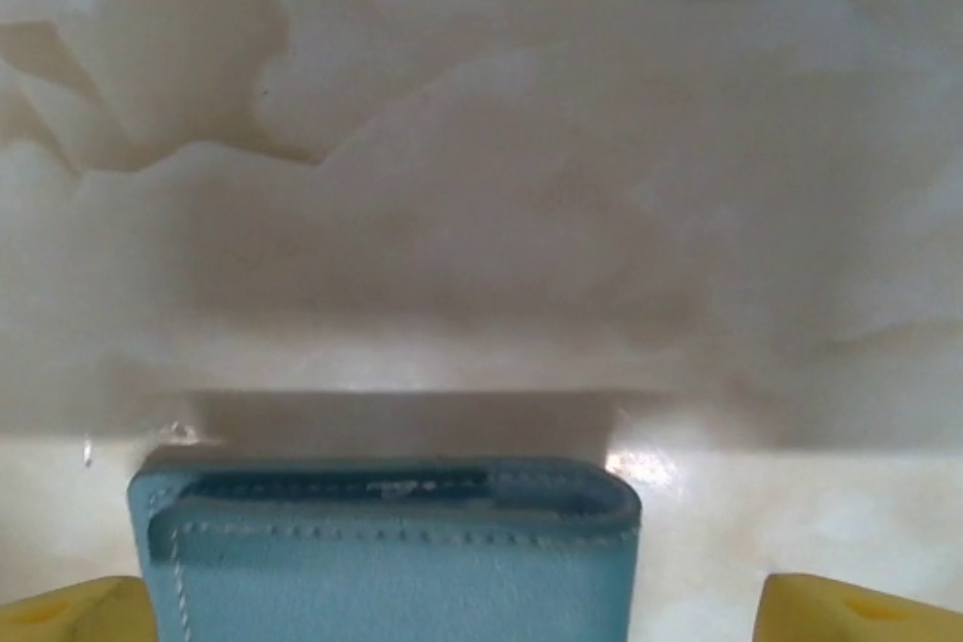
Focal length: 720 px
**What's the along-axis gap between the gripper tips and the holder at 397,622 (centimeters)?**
Looks like 0.8 cm.

